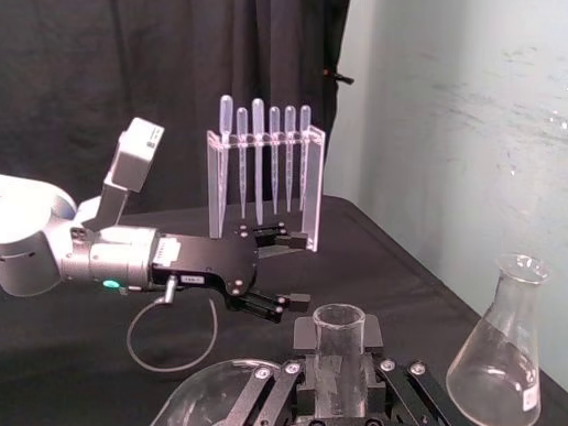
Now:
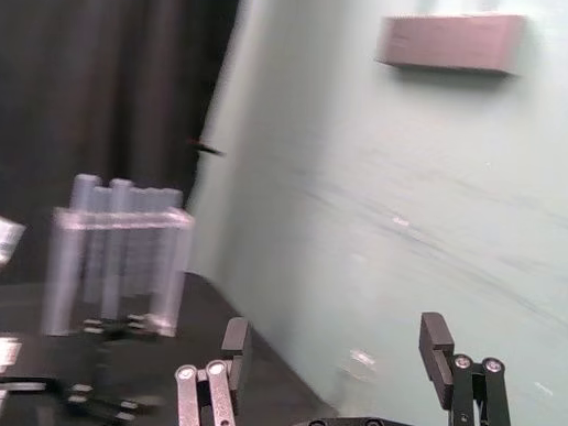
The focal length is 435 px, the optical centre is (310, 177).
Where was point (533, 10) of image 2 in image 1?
out of view
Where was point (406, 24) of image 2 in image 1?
out of view
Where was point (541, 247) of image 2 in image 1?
out of view
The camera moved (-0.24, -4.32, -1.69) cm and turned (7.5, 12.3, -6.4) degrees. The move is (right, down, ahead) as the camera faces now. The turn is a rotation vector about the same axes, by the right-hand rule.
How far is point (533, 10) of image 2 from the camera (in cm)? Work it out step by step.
Match in image 1: out of view, so can't triangulate
Depth ≈ 68.2 cm
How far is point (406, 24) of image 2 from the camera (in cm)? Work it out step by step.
Match in image 1: out of view, so can't triangulate
Depth ≈ 88.9 cm
